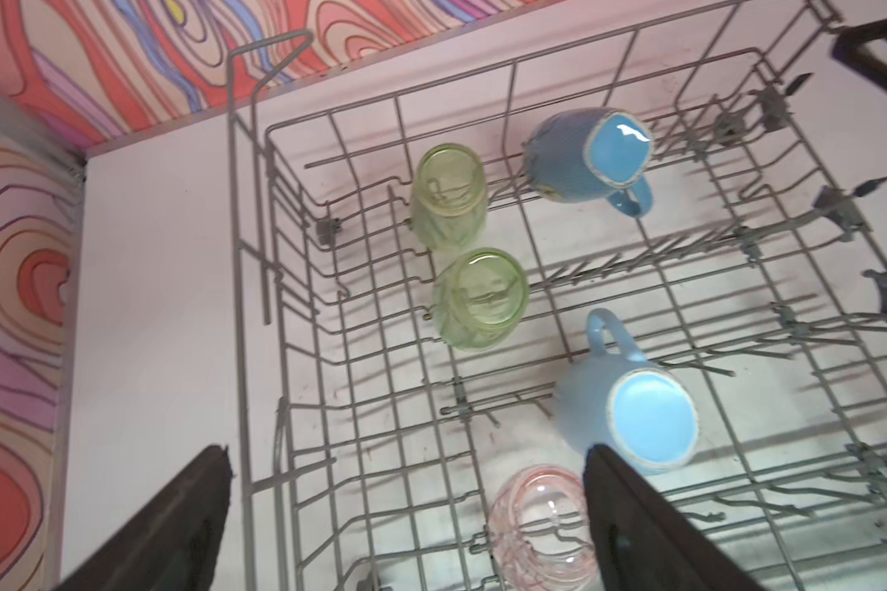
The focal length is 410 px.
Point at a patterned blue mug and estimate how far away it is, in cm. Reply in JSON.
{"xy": [588, 150], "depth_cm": 31.2}
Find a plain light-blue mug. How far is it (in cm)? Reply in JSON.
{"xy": [625, 406], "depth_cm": 27.1}
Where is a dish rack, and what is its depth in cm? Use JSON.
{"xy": [834, 483], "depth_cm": 34.9}
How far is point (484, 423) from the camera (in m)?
0.40
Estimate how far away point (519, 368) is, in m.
0.41
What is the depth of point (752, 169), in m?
0.45
